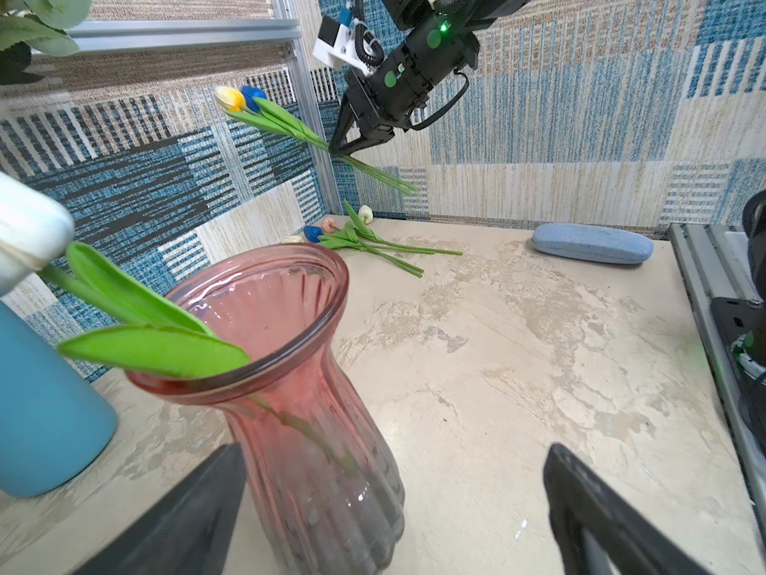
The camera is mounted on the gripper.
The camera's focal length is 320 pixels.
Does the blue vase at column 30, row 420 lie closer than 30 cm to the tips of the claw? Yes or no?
No
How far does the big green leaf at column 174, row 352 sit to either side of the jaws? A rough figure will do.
7 cm left
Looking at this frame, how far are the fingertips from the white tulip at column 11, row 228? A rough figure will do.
12 cm
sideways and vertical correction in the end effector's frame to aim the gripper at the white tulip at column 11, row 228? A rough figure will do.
10 cm left and 6 cm up
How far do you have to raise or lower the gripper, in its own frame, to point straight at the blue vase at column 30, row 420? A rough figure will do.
16 cm down
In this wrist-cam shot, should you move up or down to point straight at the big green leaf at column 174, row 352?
Up
